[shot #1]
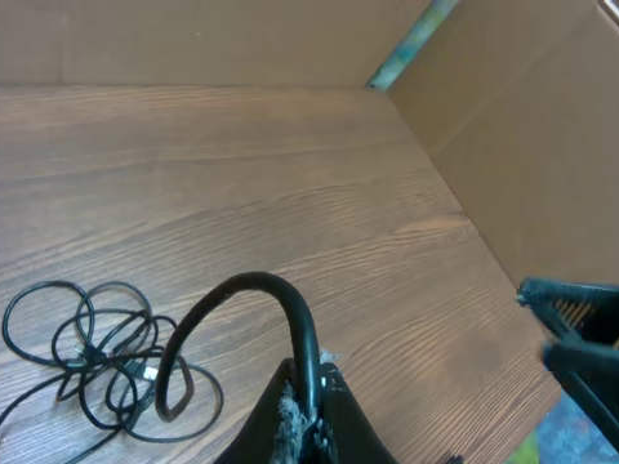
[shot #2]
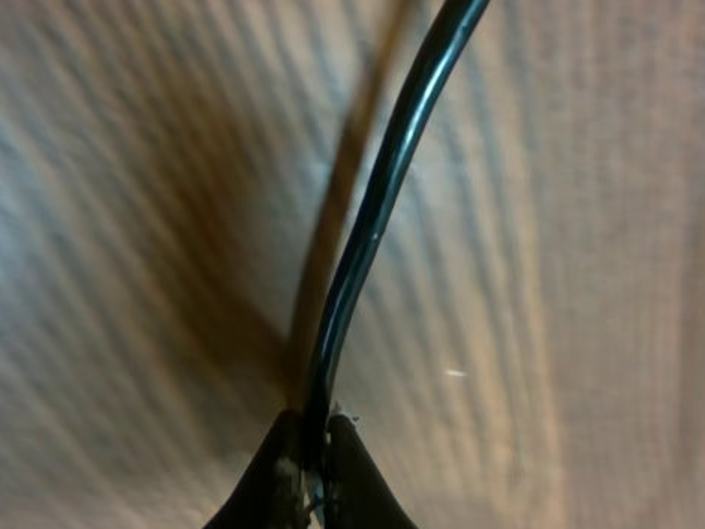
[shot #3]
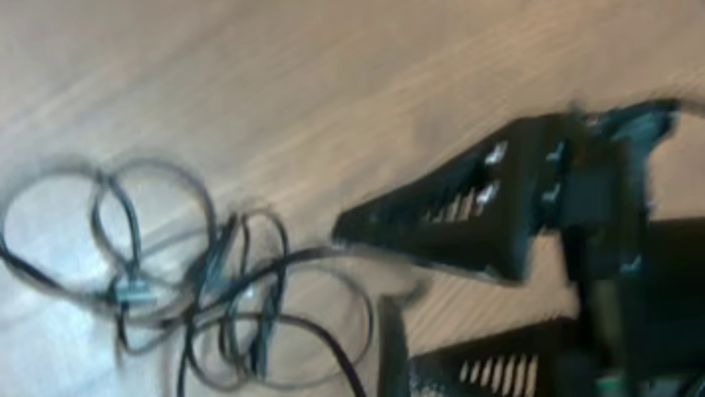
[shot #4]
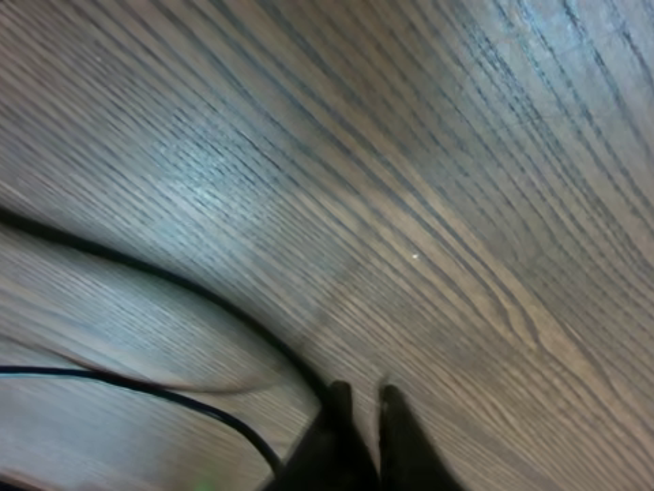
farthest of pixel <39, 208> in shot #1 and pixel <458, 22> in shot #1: pixel <458, 22> in shot #1
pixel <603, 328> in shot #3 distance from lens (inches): 7.6
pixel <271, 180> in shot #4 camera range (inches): 6.1
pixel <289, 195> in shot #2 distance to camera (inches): 3.1
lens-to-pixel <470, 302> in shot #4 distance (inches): 6.9
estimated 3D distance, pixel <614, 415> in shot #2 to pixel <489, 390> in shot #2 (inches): 1.8
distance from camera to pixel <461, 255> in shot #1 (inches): 34.8
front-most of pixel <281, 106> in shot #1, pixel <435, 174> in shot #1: pixel <281, 106> in shot #1
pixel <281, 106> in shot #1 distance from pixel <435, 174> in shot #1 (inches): 15.8
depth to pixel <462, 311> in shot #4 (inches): 7.1
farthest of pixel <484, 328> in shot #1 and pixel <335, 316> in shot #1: pixel <484, 328> in shot #1
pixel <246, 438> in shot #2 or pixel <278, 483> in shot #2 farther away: pixel <246, 438> in shot #2
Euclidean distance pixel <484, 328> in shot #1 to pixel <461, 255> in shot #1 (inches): 6.2
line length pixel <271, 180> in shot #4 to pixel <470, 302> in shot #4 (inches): 3.6
